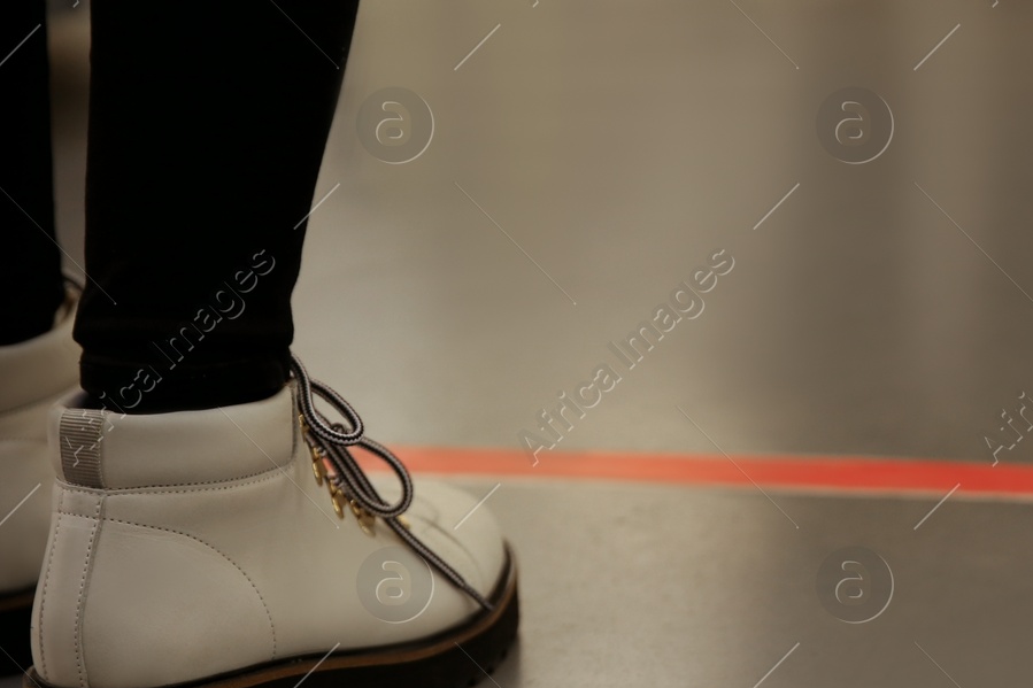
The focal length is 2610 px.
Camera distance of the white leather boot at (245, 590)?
~1.117 meters
